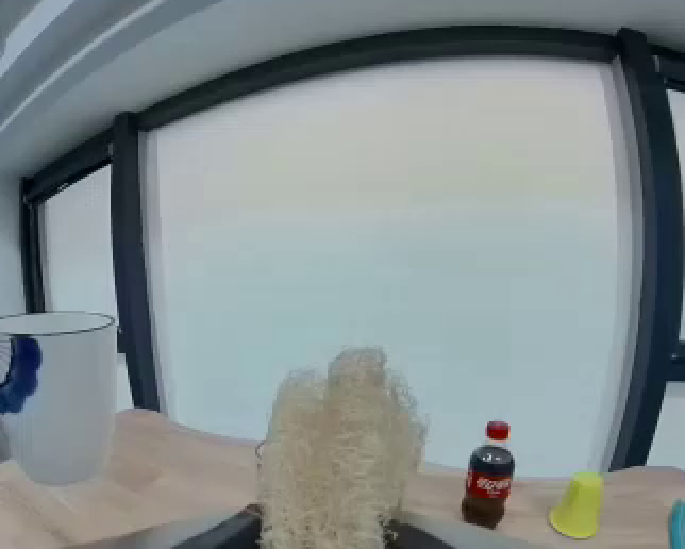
[INFO] the cup at <58, 392> z distance from camera: 117 millimeters
[INFO] farther-by the spot at pixel <98, 220> vs the spot at pixel <392, 341>: 278 millimeters
[INFO] the spot at pixel <343, 147> camera depth: 937 millimeters
[INFO] camera distance difference the spot at pixel <35, 162> vs the spot at pixel <441, 179>: 302 millimeters
[INFO] distance the cup at <58, 392> to the spot at pixel <113, 247>: 1182 millimeters
[INFO] closest to lens, the spot at pixel <560, 401> or the spot at pixel <113, 247>: The spot at pixel <560, 401>
